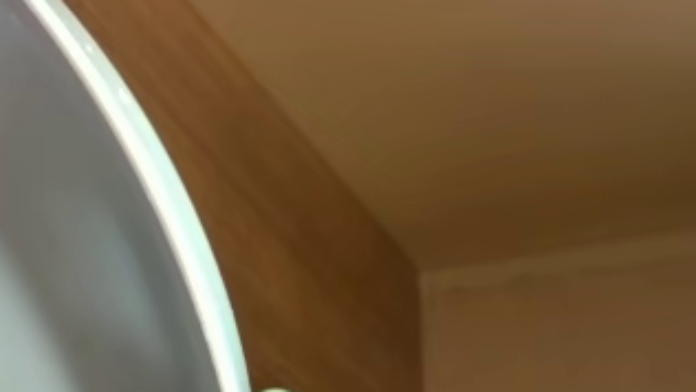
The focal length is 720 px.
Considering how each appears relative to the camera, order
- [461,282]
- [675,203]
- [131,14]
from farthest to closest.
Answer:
[461,282] → [675,203] → [131,14]

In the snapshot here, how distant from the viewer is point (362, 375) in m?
0.706

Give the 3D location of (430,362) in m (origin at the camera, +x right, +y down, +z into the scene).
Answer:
(0.095, 0.199, 0.877)

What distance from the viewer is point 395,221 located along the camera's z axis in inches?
32.91

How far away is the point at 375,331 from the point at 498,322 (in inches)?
7.06

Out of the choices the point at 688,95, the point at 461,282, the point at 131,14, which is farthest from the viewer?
the point at 461,282

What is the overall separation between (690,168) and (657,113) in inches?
4.16

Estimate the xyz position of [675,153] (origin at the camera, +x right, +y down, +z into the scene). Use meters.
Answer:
(0.306, -0.041, 0.725)

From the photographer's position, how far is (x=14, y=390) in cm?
11.3

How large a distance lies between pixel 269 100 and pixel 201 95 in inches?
4.64

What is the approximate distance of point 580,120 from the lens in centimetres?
68.1

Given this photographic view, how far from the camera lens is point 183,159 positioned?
49.6cm

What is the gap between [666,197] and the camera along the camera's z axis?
79.0 centimetres

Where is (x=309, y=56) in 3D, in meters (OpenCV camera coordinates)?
(-0.034, -0.118, 0.607)

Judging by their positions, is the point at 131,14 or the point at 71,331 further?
the point at 131,14

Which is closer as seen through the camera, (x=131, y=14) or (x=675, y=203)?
(x=131, y=14)

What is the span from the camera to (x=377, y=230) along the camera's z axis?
83.7 centimetres

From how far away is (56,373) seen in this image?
0.368ft

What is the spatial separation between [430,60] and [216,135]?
19.3 cm

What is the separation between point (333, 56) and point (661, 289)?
450 mm

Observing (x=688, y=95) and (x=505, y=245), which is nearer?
(x=688, y=95)

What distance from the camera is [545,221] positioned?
0.831 meters

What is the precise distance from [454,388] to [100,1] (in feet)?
1.985
